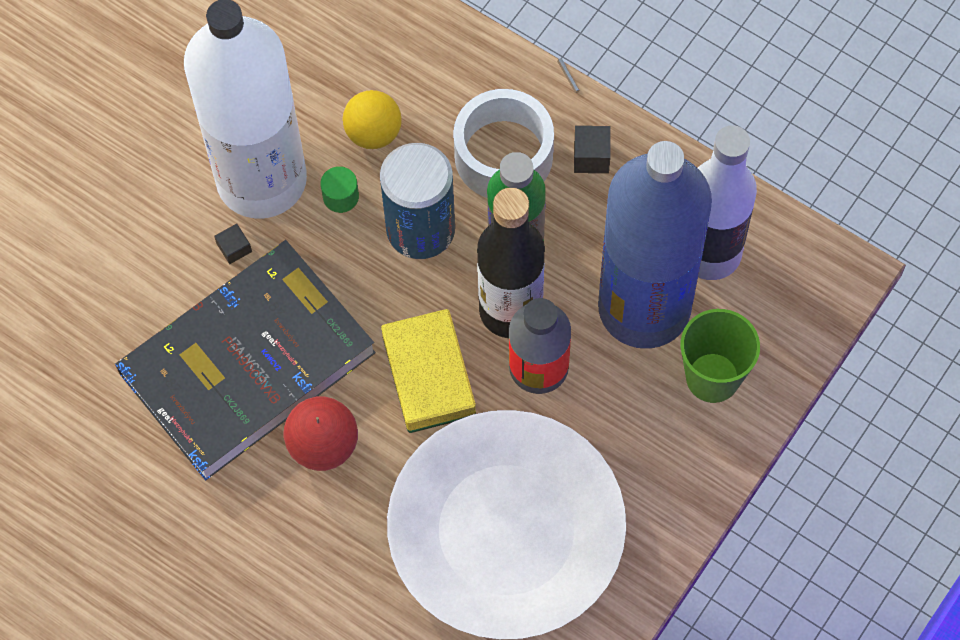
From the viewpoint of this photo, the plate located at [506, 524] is 2.1 metres away.
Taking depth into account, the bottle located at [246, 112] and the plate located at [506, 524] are 0.4 metres apart.
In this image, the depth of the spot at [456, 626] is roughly 2.0 metres.
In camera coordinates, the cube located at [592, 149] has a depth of 2.2 metres.
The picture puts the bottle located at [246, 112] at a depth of 2.0 metres.
